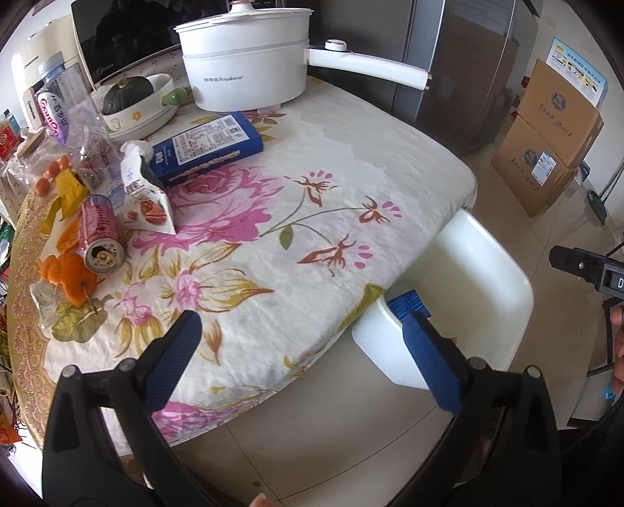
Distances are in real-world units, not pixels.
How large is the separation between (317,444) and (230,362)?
363 mm

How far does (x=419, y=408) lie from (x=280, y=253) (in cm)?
46.7

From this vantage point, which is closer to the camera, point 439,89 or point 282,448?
point 282,448

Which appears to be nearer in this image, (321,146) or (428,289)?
(321,146)

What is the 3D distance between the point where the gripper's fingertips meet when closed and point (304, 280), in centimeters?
6.8

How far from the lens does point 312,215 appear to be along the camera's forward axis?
23.5 cm

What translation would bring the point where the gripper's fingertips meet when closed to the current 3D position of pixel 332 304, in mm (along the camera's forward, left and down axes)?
(56, -25, 12)

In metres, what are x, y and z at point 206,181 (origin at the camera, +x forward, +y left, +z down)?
(0.263, 0.112, -0.076)

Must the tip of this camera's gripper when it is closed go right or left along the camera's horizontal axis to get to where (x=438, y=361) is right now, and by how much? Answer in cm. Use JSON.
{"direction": "right", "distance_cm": 5.0}

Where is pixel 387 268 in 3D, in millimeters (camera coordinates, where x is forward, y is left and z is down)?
(203, -76, 20)

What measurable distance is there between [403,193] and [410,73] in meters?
0.217

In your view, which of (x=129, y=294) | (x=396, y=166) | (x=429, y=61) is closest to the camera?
(x=129, y=294)

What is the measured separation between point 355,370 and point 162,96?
0.619m

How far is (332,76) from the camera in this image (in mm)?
574

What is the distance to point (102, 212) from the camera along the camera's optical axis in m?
0.190

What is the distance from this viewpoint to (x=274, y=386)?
0.179 metres

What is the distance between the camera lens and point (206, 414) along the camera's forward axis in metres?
0.154

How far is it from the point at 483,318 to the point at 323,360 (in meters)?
0.326

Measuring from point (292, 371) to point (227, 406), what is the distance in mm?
66

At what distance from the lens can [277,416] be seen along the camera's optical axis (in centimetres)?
37.9

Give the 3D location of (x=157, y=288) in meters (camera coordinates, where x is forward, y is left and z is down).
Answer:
(0.194, 0.135, 0.040)

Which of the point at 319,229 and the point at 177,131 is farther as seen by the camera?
the point at 177,131

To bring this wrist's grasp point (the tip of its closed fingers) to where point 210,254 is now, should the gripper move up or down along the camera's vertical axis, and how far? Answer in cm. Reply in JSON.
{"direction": "up", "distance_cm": 2.6}

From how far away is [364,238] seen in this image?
22.0 cm

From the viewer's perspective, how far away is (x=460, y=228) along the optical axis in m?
0.321

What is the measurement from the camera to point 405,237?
0.726 feet

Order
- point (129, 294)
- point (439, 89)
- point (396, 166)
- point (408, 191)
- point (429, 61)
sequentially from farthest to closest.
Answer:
point (439, 89) > point (429, 61) > point (396, 166) > point (408, 191) > point (129, 294)
